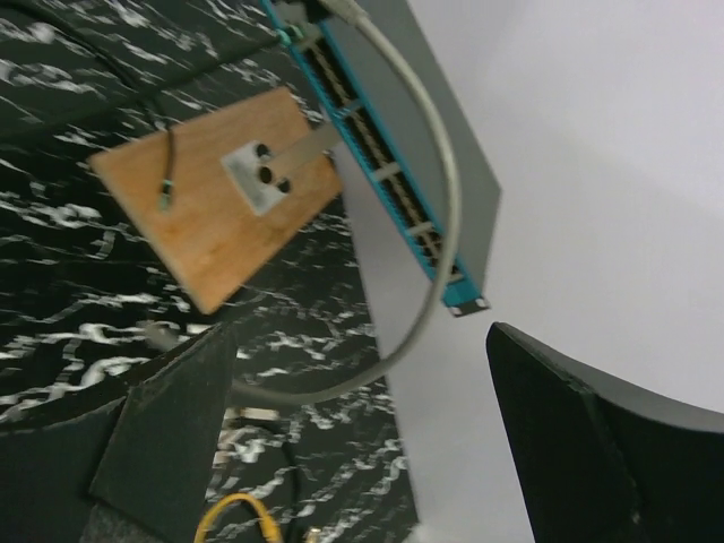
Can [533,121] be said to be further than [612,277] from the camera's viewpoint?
Yes

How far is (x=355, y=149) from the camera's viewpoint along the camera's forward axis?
42.2 centimetres

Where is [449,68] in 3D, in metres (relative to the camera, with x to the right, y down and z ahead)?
(0.148, -0.368, 0.781)

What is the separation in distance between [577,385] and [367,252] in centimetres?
80.2

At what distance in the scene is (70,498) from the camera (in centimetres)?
6.6

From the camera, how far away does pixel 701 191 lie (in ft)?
1.94

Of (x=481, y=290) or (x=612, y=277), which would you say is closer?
(x=481, y=290)

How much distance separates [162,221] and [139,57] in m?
0.24

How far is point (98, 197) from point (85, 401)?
49.6cm

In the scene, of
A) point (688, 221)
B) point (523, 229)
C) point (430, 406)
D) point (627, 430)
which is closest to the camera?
point (627, 430)

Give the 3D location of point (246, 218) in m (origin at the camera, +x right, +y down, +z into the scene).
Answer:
(-0.178, -0.085, 0.657)

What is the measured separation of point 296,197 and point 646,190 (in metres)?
0.54

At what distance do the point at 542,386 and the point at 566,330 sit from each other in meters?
0.65

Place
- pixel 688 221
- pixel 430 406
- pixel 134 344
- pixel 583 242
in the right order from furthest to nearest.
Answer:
pixel 430 406 > pixel 583 242 > pixel 688 221 > pixel 134 344

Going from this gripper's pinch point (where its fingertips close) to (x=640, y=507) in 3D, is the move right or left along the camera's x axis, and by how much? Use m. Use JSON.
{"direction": "right", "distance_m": 0.044}

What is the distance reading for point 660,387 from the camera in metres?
0.62

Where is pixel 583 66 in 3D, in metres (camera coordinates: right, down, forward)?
(0.328, -0.317, 0.663)

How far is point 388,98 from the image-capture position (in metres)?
0.43

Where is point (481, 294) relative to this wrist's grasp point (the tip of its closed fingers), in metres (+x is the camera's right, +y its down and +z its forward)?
(0.122, 0.000, 0.316)

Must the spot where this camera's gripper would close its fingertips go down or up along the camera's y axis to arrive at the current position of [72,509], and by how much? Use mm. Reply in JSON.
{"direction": "down", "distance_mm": 16}

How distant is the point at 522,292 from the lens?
725mm

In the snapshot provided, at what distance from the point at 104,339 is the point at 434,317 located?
53.3 centimetres

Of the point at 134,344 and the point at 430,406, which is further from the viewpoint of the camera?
the point at 430,406

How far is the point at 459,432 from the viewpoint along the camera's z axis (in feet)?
2.60

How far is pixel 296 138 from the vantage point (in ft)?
2.66

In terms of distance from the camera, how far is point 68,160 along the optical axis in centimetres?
48.1

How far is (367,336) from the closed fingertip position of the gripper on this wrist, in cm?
70.6
